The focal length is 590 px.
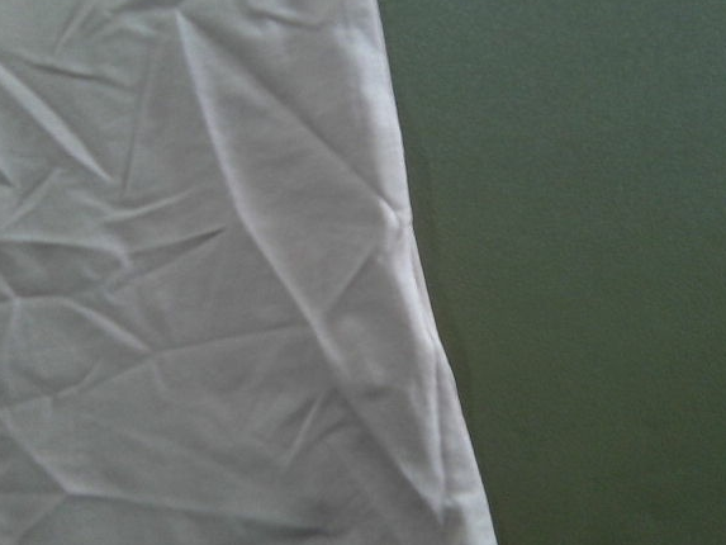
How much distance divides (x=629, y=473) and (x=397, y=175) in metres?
0.095

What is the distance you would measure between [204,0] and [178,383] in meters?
0.098

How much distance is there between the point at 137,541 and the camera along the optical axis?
15.2cm

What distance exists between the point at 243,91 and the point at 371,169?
0.038 meters

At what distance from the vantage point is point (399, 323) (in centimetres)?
14.8

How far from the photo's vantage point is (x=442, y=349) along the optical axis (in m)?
0.148

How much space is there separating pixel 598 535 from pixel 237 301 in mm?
109

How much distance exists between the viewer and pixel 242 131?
0.490ft

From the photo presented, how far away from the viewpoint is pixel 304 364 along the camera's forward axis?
0.150 meters

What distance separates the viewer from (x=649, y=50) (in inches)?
5.70

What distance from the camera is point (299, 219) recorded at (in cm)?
14.9

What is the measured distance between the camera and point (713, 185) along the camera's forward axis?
0.144 metres

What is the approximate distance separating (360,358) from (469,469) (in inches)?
1.55

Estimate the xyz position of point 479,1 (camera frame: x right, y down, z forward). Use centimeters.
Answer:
(2.9, -6.8, 14.7)

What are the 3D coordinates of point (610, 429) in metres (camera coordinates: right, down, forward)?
(0.062, 0.039, 0.146)

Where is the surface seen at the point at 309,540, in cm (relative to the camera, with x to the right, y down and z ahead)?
(-1.3, 6.8, 15.0)

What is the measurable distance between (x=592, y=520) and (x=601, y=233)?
72 millimetres

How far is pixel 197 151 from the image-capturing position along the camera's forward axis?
150 mm
